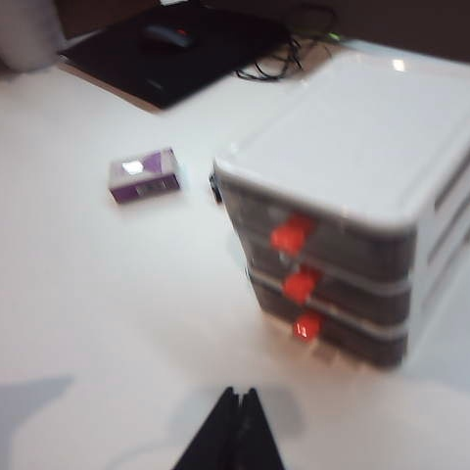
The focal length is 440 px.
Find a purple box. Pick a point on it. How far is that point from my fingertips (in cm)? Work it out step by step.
Where the fingertips would meet: at (242, 406), depth ~ 9.6 cm
Purple box: at (137, 176), depth ~ 49.7 cm
Forward = object depth - fingertip depth = 49.7 - 9.6 = 40.1 cm
Right of the fingertips ~ -15.4 cm
Down from the fingertips ~ -10.0 cm
Straight-line distance = sqrt(forward**2 + right**2 + down**2) = sqrt(40.1**2 + (-15.4)**2 + (-10.0)**2) = 44.1 cm
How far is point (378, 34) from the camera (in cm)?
65.8
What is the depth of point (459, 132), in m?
0.25
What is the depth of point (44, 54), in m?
0.83
